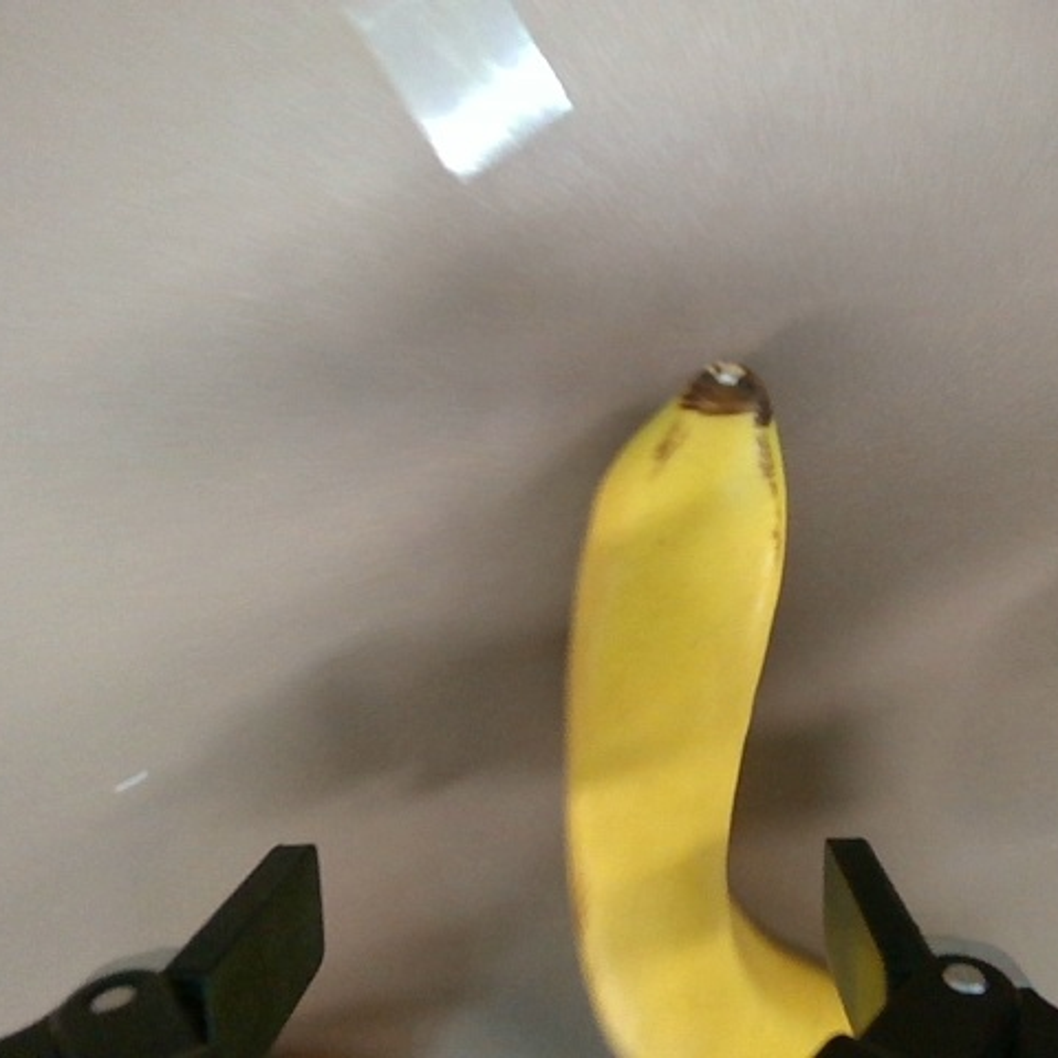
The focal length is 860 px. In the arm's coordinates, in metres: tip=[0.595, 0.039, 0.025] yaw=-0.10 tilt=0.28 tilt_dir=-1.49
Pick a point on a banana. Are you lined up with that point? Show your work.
Banana: pixel (668, 664)
Where the gripper would land: (577, 861)
Offset right in the image ≈ 0.018 m
Offset up in the image ≈ 0.045 m
Image right, in the arm's axes = (cos(yaw), sin(yaw)) = (cos(-0.10), sin(-0.10)) = (0.995, -0.100)
Image up, in the arm's axes = (-sin(yaw), cos(yaw)) = (0.100, 0.995)
Move = offset right * image right + offset up * image up = 0.018 * (0.995, -0.100) + 0.045 * (0.100, 0.995) = (0.022, 0.043) m
Target = tip + move = (0.595, 0.039) + (0.022, 0.043) = (0.617, 0.082) m
Distance to move = sqrt(0.022^2 + 0.043^2) = 0.048 m
Lined up (within 0.02 m)? 0.048 >= 0.02, so no
